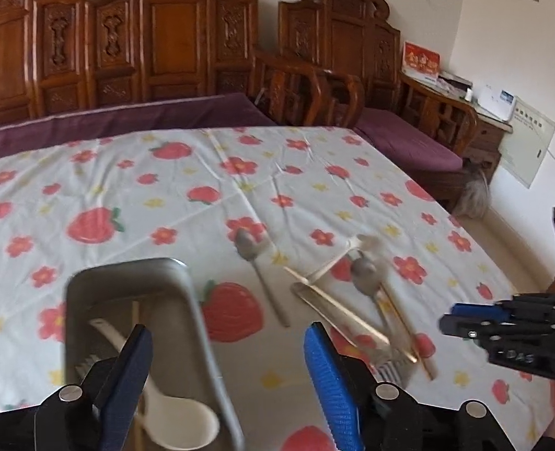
(1) the camera and the surface at [352, 189] more than 1000 mm apart? True or false?
Solution: false
(2) What distance separates the surface at [249, 225] from the camera?
Solution: 444 mm from the camera.
(3) Range to the surface at [70, 122]?
Solution: About 905 mm from the camera.
